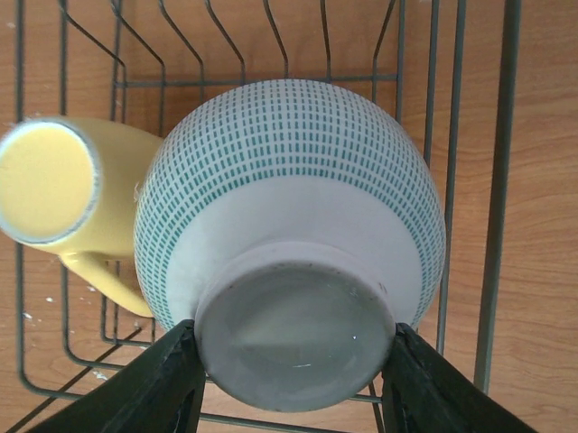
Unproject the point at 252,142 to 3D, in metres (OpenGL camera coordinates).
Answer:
(-0.009, 0.018, -0.090)

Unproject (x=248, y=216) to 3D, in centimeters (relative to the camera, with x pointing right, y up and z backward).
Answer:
(-1.0, 0.0, -8.8)

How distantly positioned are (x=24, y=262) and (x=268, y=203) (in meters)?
0.304

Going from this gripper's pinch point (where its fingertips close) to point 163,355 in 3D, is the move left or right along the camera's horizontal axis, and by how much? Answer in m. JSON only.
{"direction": "left", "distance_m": 0.027}

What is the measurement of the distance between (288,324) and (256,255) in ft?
0.066

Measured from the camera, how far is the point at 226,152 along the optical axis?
91 mm

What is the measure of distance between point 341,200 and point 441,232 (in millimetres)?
41

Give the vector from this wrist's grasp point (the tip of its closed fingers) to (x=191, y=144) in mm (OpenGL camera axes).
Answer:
(-28, 52, 0)

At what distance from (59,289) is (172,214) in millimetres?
260

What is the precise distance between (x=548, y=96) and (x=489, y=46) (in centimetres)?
5.1

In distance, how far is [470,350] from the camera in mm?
242

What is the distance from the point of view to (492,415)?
0.052 metres

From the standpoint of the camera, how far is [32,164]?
153mm

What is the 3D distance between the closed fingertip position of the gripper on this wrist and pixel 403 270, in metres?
0.035

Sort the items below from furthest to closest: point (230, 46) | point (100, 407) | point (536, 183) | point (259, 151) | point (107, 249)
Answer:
point (230, 46) > point (536, 183) > point (107, 249) > point (259, 151) > point (100, 407)

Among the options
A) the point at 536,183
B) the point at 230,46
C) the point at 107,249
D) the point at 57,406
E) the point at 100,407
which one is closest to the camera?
the point at 100,407

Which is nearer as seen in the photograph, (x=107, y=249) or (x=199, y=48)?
(x=107, y=249)

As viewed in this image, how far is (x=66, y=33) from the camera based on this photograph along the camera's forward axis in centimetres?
27.7

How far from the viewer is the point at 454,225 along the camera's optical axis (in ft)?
0.791

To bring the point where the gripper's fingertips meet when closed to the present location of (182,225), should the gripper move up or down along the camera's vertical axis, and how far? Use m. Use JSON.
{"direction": "up", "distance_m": 0.030}

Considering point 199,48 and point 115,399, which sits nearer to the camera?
point 115,399

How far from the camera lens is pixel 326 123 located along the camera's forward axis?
0.093m

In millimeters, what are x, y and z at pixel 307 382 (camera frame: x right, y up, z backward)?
(5, -43, -91)

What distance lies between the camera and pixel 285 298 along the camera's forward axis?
83 millimetres

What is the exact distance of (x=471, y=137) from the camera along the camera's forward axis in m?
0.238

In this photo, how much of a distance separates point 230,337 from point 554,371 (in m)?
0.253

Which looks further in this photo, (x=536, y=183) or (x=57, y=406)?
(x=57, y=406)
